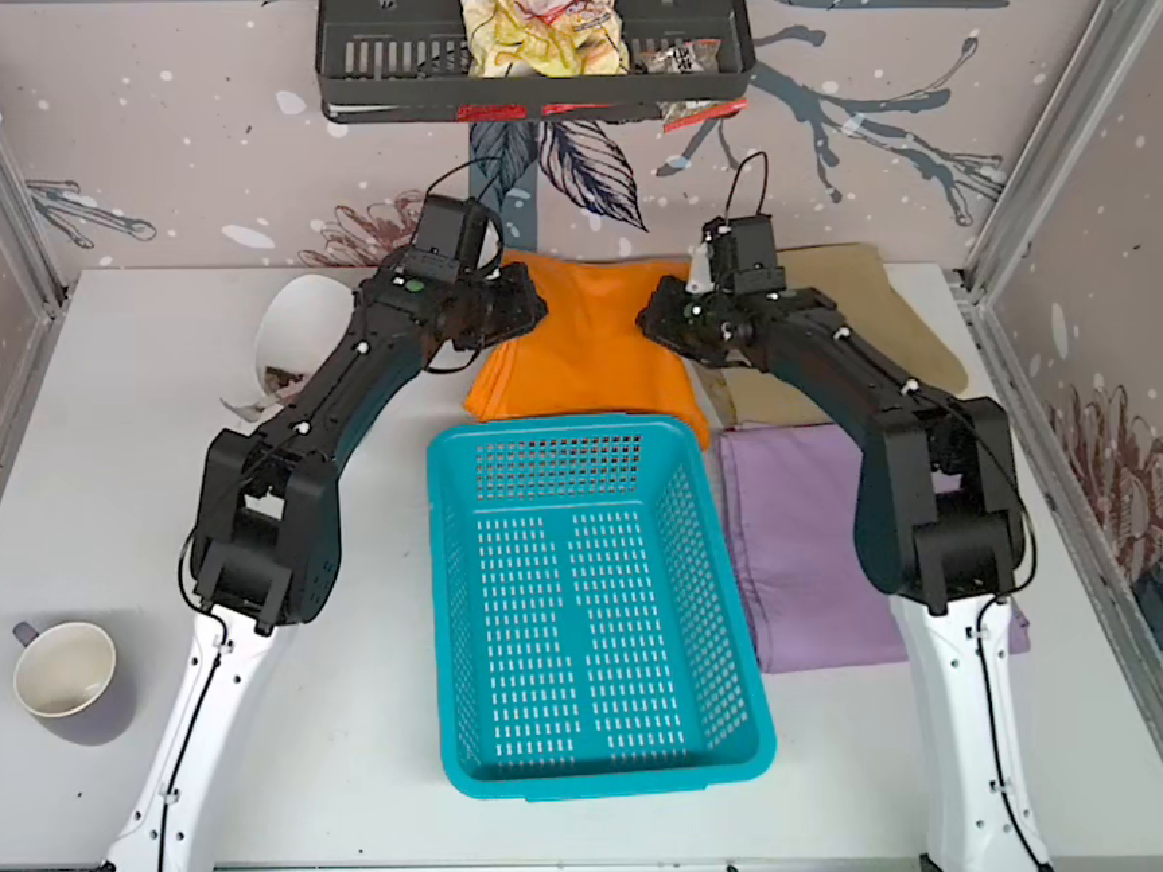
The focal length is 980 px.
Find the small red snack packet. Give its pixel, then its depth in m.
(724, 108), 0.910 m
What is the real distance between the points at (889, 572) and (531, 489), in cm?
41.2
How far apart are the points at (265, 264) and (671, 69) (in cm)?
59.1
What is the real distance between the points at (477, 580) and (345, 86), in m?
0.499
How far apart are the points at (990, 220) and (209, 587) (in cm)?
103.2
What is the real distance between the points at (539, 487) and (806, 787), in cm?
36.4
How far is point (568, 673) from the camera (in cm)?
91.1
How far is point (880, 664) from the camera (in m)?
0.892
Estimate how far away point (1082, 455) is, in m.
1.087
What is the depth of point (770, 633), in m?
0.893
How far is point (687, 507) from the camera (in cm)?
92.9
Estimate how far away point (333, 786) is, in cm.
87.5
